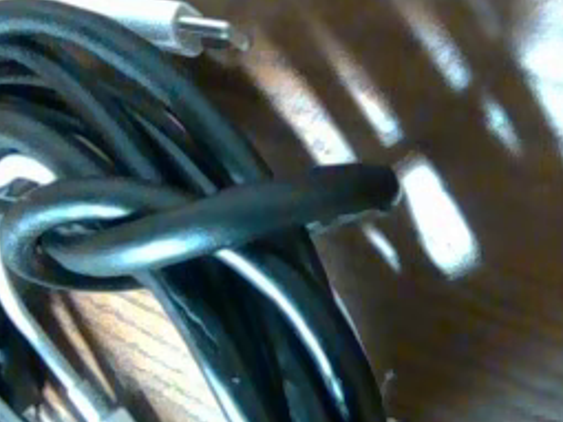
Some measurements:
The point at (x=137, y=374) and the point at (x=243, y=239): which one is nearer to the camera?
The point at (x=243, y=239), I think.
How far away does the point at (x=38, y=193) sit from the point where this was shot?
The point at (x=38, y=193) sits about 8cm away.
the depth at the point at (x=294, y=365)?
The point at (x=294, y=365) sits about 8cm away.
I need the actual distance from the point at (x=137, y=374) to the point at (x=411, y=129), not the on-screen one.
Around 8cm.
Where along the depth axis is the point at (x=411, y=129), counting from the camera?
Estimated at 9cm.
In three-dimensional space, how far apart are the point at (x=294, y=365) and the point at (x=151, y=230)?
About 2cm, straight-line.
